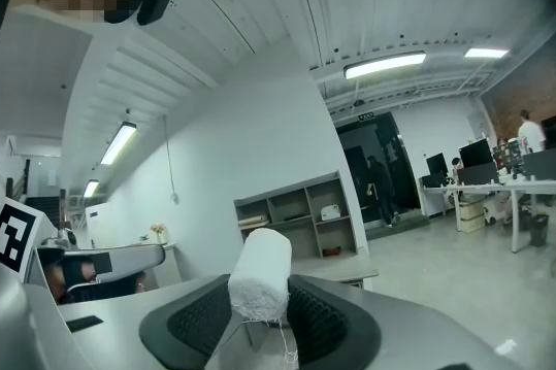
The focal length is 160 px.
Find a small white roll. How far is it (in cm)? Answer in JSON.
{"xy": [260, 274], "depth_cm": 9.7}
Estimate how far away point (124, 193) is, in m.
2.510
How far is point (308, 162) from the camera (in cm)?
117.6
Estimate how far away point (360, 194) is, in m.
3.498
